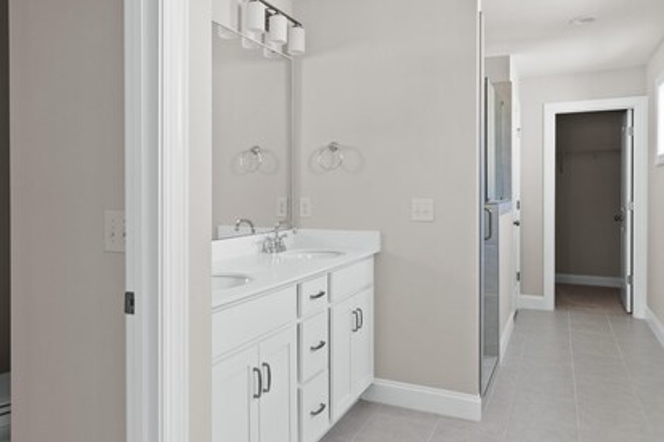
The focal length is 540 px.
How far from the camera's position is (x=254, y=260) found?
8.86 feet

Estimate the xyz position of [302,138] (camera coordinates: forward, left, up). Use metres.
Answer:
(3.26, 0.19, 0.51)

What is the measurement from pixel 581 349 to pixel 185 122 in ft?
12.3

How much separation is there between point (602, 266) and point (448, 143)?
16.1 feet

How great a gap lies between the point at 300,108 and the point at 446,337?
61.9 inches

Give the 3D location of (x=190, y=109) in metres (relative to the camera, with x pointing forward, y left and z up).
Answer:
(1.42, 0.38, 0.30)

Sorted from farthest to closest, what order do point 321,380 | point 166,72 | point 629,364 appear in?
point 629,364 → point 321,380 → point 166,72

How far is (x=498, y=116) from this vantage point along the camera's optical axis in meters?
3.66

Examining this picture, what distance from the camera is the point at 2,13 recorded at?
8.42ft

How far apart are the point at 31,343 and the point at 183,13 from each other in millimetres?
1149

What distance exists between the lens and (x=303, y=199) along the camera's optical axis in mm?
3266

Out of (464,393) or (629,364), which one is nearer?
(464,393)

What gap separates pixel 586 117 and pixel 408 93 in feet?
15.5

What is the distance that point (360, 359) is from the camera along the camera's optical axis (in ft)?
9.39

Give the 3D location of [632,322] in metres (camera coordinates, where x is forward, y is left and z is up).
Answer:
(4.98, -2.68, -0.90)

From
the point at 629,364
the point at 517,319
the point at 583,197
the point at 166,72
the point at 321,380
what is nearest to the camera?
the point at 166,72

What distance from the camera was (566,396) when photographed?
3221 millimetres

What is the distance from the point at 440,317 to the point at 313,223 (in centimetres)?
91

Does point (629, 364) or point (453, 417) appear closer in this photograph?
point (453, 417)

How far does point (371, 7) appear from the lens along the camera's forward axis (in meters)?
3.06

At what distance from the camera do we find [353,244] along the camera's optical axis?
313 cm

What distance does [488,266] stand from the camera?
3.38 meters

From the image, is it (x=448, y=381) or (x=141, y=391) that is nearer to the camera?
(x=141, y=391)
